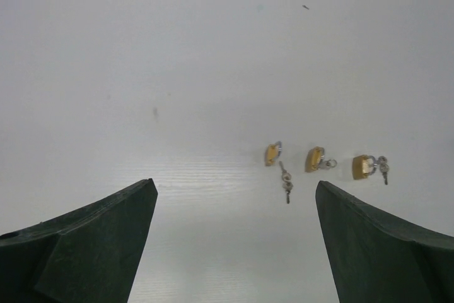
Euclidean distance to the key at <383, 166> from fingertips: 15.3 inches
